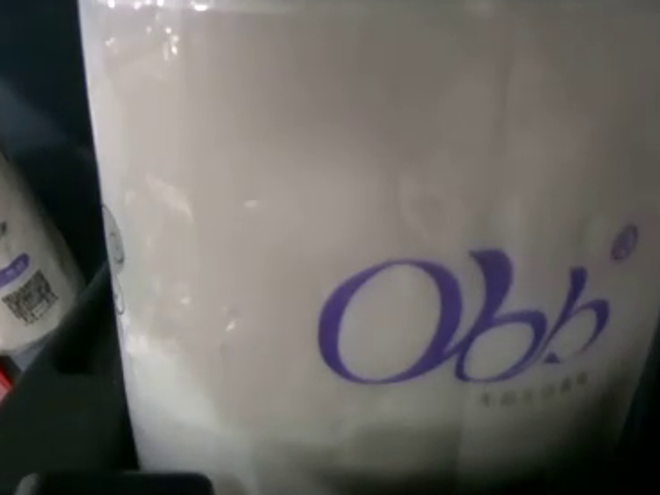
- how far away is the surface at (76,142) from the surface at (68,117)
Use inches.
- about 1.3in
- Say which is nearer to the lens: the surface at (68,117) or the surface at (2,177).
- the surface at (2,177)
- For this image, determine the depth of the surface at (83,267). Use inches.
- about 15.3in
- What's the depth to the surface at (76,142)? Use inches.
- about 18.1in
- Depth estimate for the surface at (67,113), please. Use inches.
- about 18.9in
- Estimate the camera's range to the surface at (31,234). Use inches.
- about 12.2in
